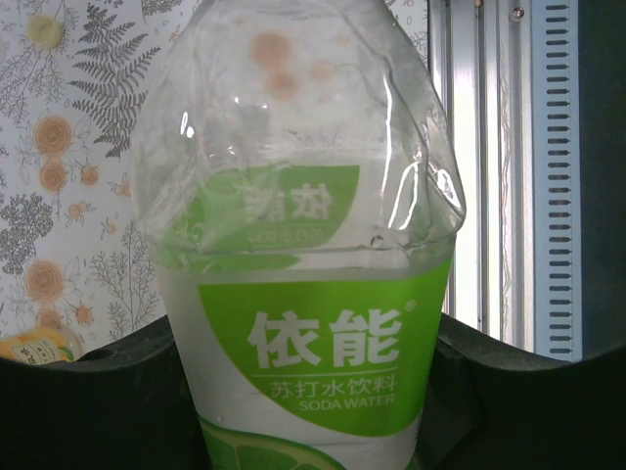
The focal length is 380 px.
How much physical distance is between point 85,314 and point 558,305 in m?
0.449

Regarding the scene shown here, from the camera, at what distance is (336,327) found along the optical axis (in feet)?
0.205

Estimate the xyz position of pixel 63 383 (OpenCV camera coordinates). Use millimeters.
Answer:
(-30, 18, 45)

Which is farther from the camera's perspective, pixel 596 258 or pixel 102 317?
pixel 102 317

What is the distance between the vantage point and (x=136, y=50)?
1.239 feet

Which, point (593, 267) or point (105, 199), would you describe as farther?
point (105, 199)

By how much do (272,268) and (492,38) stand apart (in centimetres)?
38.5

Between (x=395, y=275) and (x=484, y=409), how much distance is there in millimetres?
26

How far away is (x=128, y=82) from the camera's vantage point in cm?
37.8

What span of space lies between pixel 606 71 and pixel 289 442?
0.422m

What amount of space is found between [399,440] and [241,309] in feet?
0.149

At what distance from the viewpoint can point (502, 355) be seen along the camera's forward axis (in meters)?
0.071

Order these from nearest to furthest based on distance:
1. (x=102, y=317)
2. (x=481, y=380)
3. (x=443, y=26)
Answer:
(x=481, y=380)
(x=443, y=26)
(x=102, y=317)

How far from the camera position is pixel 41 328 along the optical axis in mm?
361

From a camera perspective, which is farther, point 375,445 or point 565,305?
point 565,305

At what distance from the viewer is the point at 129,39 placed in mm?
378

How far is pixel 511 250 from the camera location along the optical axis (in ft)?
1.132

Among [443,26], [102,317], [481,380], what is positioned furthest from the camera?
[102,317]

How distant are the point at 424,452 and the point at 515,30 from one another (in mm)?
388

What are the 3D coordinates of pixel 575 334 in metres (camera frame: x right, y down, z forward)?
(0.238, 0.088, 0.339)

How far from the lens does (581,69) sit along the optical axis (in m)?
0.341

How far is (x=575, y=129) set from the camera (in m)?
0.341

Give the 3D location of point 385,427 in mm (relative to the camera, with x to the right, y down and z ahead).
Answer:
(15, 38, 75)
